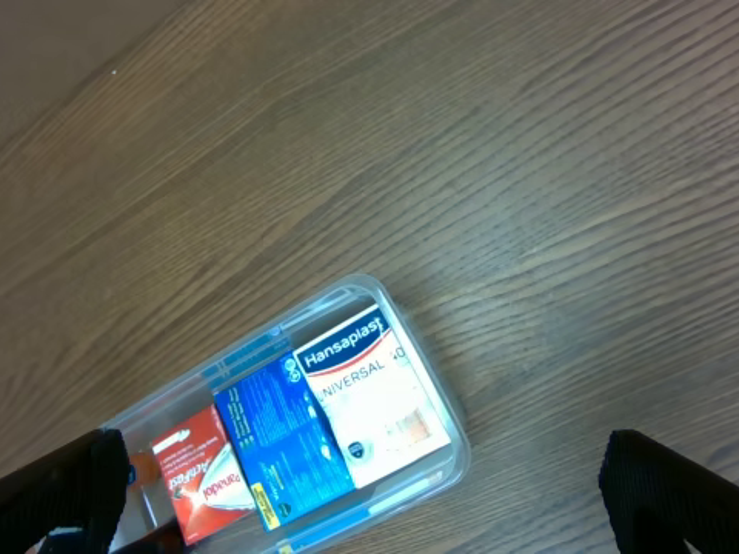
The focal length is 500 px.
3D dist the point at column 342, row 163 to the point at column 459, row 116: 101 millimeters.
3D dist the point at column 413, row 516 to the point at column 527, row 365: 142 millimeters.
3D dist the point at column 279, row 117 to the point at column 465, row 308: 233 millimeters.
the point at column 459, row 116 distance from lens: 390 millimeters.
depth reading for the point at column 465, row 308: 376 millimeters.
